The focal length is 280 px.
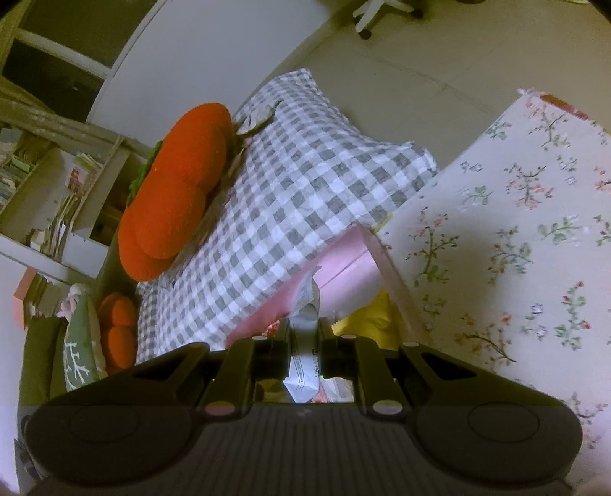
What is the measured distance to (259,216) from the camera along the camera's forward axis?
368mm

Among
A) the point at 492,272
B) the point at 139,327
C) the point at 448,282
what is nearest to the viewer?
the point at 492,272

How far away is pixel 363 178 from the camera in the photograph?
0.303m

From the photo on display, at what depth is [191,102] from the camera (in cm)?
170.9

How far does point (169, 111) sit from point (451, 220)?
2098 mm

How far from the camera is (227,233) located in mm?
413

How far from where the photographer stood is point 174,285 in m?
0.519

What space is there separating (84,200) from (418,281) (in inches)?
57.89

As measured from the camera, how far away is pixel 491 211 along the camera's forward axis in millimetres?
223

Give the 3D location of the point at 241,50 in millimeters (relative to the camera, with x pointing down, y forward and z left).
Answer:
(-1432, 1525, 421)

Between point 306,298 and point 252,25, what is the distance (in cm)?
205.6

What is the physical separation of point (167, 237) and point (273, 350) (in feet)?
1.218

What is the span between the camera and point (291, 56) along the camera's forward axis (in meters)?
1.637

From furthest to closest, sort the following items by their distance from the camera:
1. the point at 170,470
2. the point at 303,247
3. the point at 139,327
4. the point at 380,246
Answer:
the point at 139,327, the point at 303,247, the point at 380,246, the point at 170,470

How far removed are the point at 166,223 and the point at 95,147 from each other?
74.62 inches

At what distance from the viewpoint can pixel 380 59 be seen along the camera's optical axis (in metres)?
1.019

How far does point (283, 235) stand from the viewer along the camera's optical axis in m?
0.340

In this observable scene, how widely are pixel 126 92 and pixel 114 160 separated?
1.771 feet

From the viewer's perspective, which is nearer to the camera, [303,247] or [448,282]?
[448,282]

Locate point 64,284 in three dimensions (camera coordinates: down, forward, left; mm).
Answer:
(138, 1118, 1274)

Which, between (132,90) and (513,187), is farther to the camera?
(132,90)

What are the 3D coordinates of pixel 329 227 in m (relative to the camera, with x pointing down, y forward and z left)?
(-0.036, 0.320, -0.031)

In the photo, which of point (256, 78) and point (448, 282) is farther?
point (256, 78)
